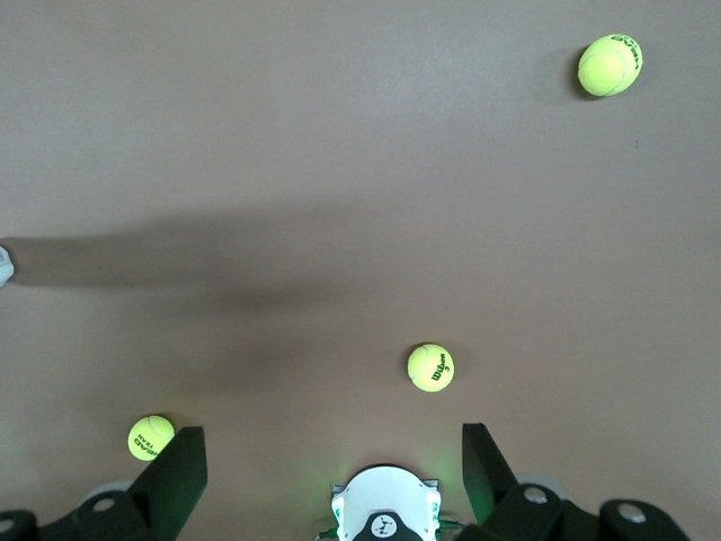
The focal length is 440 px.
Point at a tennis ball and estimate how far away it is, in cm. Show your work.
Location: (610, 67)
Endpoints: (590, 45), (630, 85)
Apparent size = sqrt((630 - 590)^2 + (85 - 45)^2) = 57 px
Actual size ≈ 6.7 cm
Depth = focal length * actual size / apparent size = 440 * 6.7 / 57 = 51.7 cm
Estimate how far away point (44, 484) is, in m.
0.788
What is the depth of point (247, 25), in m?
0.550
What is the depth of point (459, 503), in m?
0.773
